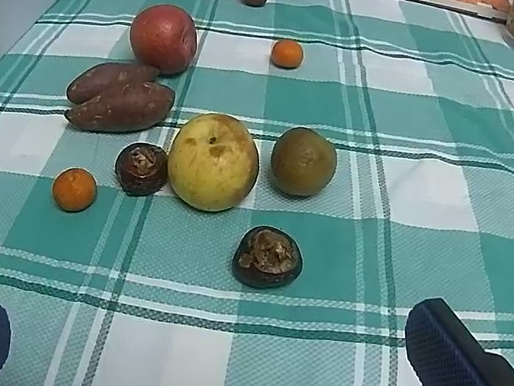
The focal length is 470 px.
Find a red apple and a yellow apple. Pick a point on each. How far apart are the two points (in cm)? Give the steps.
Red apple: pixel (161, 33), depth ≈ 41.9 cm
Yellow apple: pixel (212, 156), depth ≈ 30.6 cm
Difference in the image plane ≈ 12.5 cm
Depth difference = 41.9 - 30.6 = 11.3 cm
Total distance = √(difference in the image plane² + depth difference²) = √(12.5² + 11.3²) = 16.9 cm
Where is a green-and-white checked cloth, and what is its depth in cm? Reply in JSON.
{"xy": [149, 374], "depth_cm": 24.6}
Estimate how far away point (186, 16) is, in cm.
43.3
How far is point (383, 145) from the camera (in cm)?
38.7
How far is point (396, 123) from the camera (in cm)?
40.7
